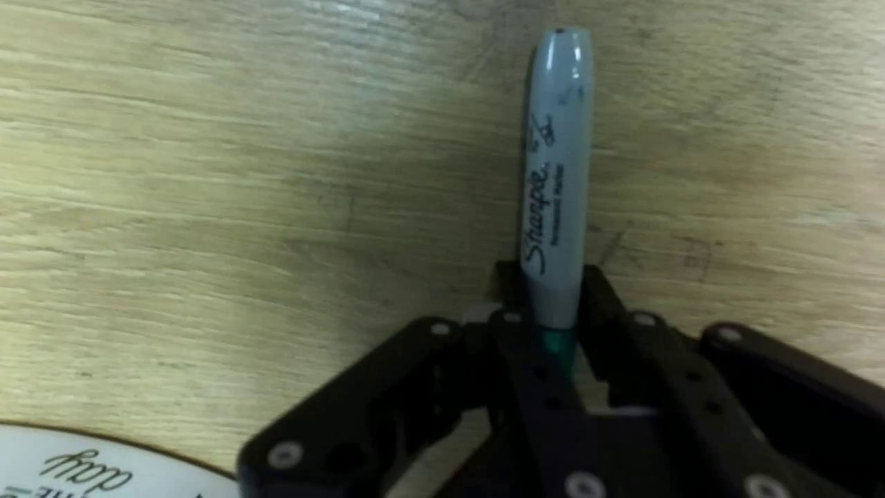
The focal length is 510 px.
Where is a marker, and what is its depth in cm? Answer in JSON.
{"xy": [556, 173], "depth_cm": 14.3}
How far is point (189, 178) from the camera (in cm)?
16.0
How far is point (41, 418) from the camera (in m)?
0.18
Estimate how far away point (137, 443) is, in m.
0.19
